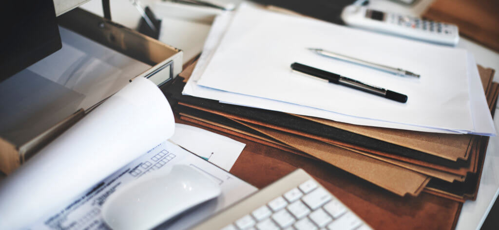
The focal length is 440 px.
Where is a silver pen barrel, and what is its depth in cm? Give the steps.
Location: (366, 63)
Opposite edges: (309, 48), (418, 76)
Apparent size = √((418 − 309)² + (76 − 48)²) = 113 px
Actual size ≈ 13.1 cm
Distance = focal length × actual size / apparent size = 440 × 13.1 / 113 = 51.0 cm
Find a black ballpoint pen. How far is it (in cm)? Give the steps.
Location: (349, 82)
Opposite edges: (291, 65), (407, 100)
Apparent size = √((407 − 291)² + (100 − 65)²) = 121 px
Actual size ≈ 13.1 cm
Distance = focal length × actual size / apparent size = 440 × 13.1 / 121 = 47.6 cm
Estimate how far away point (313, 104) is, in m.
0.445
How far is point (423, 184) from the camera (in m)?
0.400
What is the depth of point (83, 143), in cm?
35.9
